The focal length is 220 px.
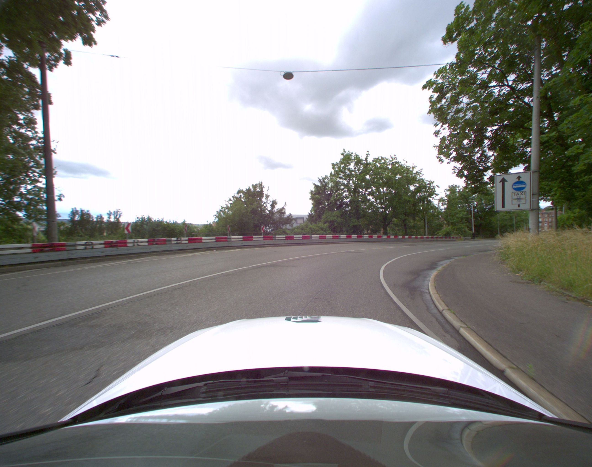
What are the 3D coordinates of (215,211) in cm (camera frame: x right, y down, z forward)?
(-976, -239, 2570)

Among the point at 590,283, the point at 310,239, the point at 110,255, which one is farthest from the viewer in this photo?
the point at 310,239

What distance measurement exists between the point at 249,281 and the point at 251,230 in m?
14.0

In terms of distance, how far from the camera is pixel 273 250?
15.2 m

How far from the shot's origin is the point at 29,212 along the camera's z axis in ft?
48.0

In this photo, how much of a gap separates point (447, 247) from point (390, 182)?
13904 mm

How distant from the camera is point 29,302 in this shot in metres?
4.49

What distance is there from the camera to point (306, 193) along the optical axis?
30249mm

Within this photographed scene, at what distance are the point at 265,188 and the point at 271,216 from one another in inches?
169

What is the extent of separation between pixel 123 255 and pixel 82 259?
4.97 ft

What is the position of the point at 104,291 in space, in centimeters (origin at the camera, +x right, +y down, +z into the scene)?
(-469, 142, 532)

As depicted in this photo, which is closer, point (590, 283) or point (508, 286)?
point (590, 283)

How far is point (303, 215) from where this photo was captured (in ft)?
214

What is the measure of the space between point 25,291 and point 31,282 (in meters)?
1.14

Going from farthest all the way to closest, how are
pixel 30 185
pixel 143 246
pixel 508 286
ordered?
pixel 30 185
pixel 143 246
pixel 508 286

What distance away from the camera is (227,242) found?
15673 millimetres

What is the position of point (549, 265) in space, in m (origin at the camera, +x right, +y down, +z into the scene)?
(6.18, 0.81, 5.49)

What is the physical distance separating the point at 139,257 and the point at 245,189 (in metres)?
17.1

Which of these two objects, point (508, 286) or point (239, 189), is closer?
point (508, 286)

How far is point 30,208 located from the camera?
1478 centimetres

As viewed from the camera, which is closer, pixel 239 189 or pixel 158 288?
pixel 158 288

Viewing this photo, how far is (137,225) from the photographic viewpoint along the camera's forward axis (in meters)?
14.4

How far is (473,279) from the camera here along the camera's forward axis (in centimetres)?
655
